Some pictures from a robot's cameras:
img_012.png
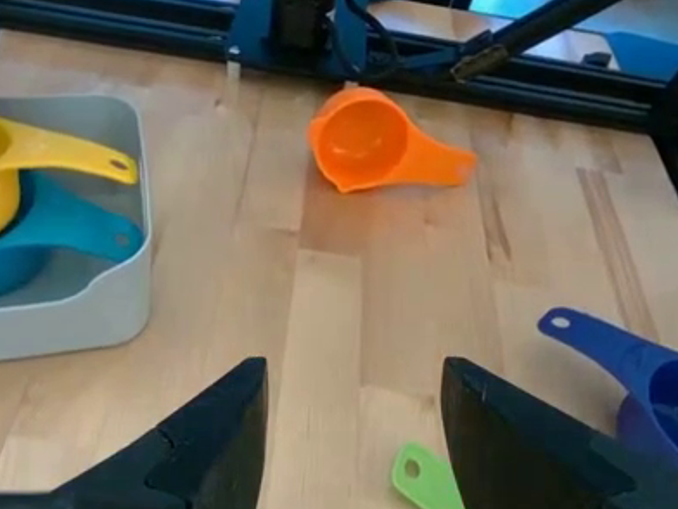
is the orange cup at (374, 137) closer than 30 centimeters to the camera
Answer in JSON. {"value": false}
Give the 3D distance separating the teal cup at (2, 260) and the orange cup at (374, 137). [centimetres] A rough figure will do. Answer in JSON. {"value_cm": 27}
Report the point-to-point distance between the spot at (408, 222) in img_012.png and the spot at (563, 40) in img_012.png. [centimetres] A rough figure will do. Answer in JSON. {"value_cm": 35}
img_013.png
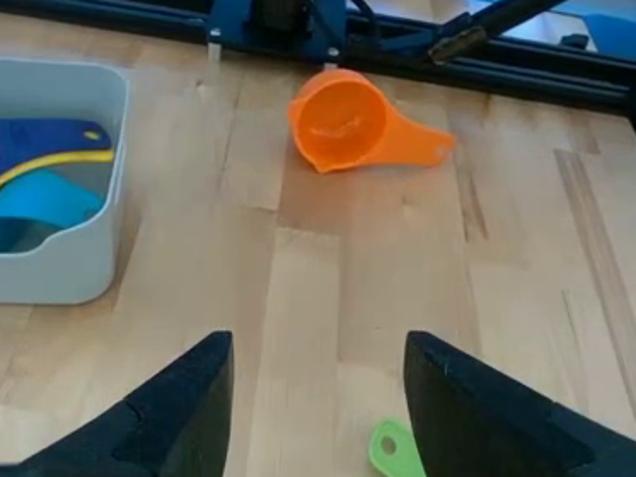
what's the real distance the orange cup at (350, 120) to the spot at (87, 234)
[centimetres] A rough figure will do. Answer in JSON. {"value_cm": 24}
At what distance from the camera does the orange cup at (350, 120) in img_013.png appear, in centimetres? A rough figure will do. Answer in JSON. {"value_cm": 44}
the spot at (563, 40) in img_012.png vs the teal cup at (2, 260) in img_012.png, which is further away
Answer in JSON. {"value": "spot at (563, 40) in img_012.png"}
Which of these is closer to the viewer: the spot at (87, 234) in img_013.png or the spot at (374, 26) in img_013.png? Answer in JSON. {"value": "spot at (87, 234) in img_013.png"}
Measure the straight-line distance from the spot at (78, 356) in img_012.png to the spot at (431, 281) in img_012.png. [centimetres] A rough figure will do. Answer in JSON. {"value_cm": 24}
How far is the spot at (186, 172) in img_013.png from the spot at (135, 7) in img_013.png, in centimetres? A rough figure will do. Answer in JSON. {"value_cm": 21}
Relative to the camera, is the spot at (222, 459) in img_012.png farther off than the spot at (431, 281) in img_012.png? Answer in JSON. {"value": false}
